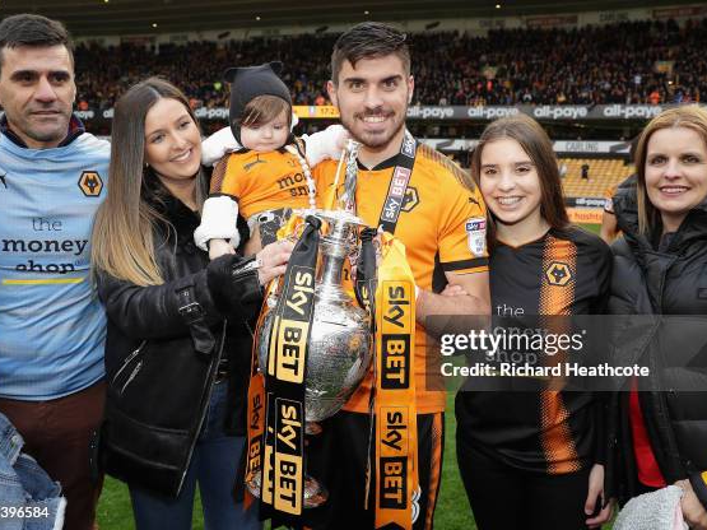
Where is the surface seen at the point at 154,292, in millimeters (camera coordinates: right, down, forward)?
(-641, 88, 2100)

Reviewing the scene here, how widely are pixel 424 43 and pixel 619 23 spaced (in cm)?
959

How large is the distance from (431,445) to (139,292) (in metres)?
1.14

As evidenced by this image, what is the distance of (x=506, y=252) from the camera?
2.49m

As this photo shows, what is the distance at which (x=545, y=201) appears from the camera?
2.45m

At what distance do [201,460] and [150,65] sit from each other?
40.4m

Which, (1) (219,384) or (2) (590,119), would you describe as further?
(2) (590,119)

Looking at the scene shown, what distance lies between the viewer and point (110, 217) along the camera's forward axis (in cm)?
225

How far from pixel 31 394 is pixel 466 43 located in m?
34.2

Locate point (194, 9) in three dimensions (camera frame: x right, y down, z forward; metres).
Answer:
(-8.61, -13.82, 35.18)

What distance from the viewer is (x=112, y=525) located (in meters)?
3.91

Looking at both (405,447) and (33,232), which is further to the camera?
(33,232)

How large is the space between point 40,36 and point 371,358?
175 centimetres

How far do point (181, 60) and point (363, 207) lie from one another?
1534 inches

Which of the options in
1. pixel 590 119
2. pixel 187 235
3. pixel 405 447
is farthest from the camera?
pixel 590 119

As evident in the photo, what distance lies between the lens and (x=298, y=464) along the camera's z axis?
5.98ft

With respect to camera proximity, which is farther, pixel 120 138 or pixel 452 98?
pixel 452 98

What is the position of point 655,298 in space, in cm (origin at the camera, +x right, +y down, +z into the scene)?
(101, 11, 217)

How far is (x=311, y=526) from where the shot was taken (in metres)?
2.22

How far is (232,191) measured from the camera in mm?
2525

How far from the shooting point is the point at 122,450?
224 cm

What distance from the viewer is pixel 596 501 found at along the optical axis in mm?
2370

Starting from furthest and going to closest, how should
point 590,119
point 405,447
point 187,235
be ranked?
point 590,119
point 187,235
point 405,447
